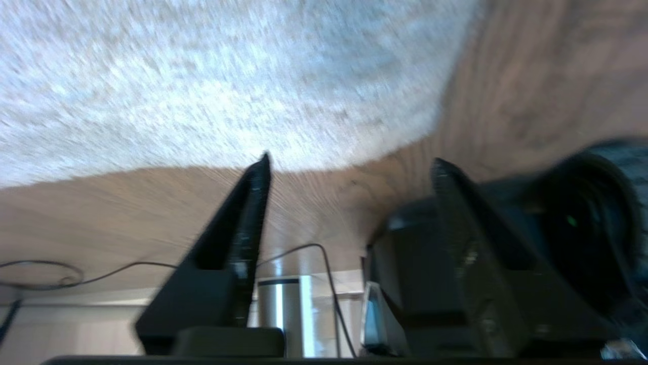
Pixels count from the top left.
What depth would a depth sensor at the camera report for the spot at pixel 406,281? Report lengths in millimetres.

428

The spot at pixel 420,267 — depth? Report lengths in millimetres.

429

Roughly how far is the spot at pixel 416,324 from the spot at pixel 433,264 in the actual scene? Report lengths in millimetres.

78

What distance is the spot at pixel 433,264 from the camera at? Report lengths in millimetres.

423

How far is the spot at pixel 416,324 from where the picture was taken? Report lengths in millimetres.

387

